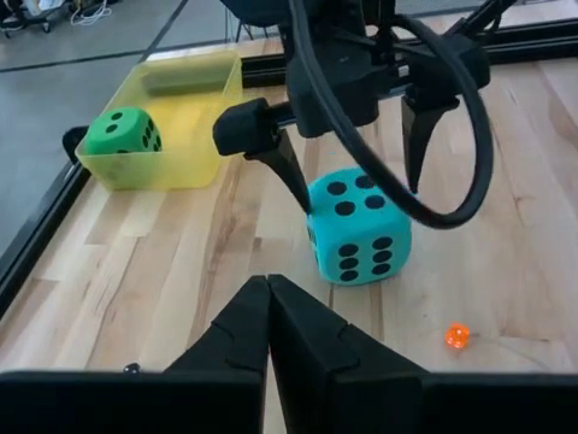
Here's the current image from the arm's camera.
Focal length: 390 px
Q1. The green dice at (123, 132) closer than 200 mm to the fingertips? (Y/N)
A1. N

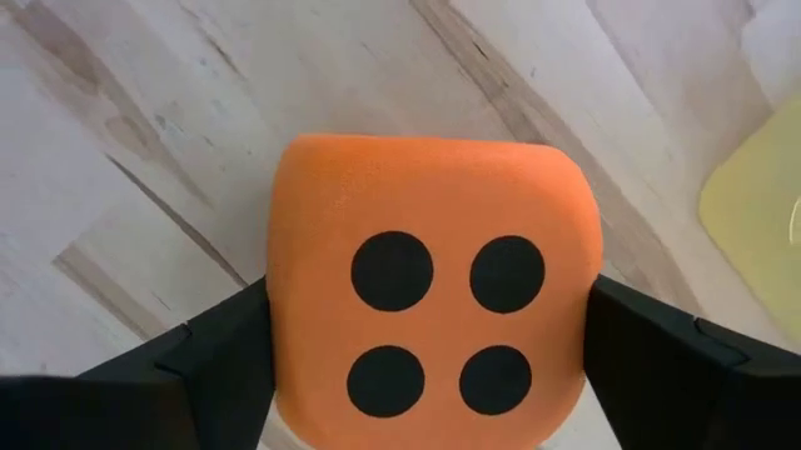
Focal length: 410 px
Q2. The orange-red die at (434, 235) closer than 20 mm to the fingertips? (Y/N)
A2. N

